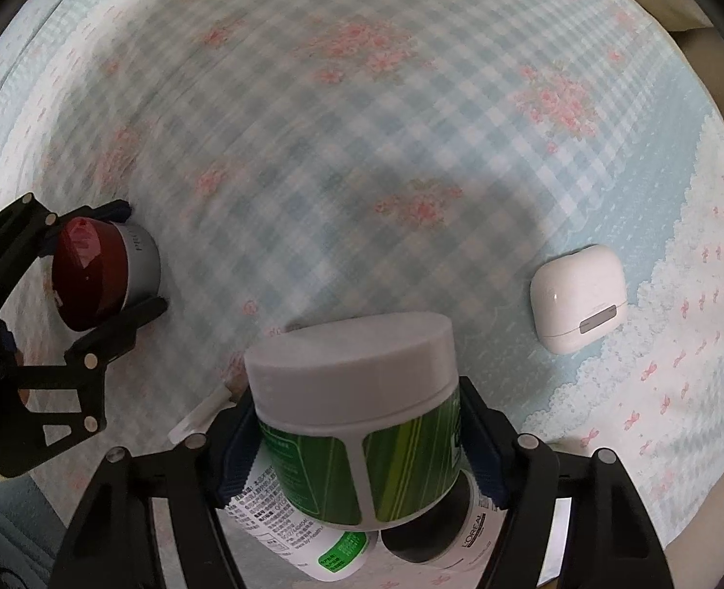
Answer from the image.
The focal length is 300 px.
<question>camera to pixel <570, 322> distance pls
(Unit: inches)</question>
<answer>4.5 in.</answer>
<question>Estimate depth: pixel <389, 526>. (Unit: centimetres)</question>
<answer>7.3 cm.</answer>
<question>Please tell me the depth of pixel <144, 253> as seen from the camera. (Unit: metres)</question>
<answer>0.127 m.</answer>
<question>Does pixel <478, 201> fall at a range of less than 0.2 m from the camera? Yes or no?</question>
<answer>Yes.</answer>
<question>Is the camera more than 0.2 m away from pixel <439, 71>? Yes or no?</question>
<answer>No.</answer>
